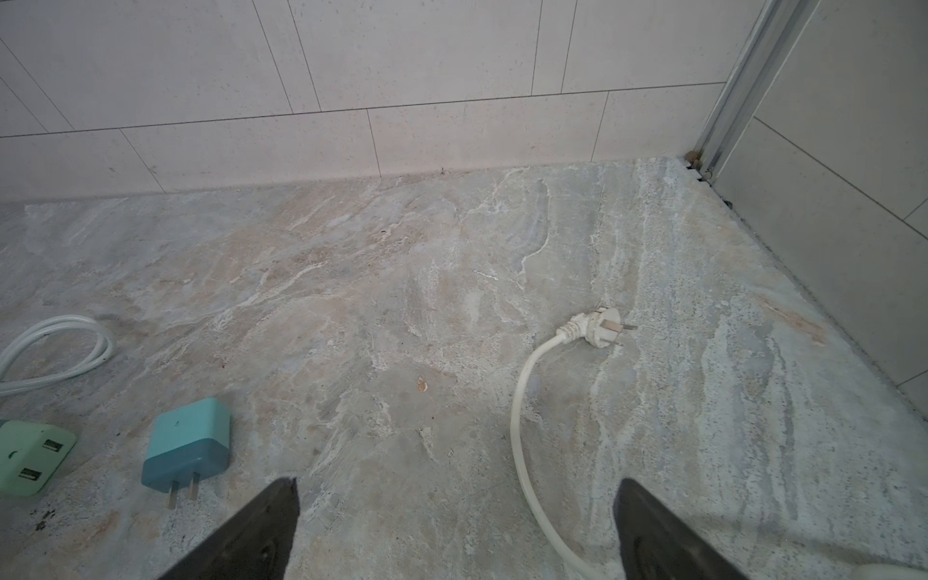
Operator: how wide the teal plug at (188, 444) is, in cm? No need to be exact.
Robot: 5 centimetres
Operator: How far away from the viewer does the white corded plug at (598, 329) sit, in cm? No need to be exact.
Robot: 26 centimetres
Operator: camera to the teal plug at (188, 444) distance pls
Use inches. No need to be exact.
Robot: 8 inches
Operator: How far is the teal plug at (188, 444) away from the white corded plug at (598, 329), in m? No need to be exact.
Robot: 0.30 metres
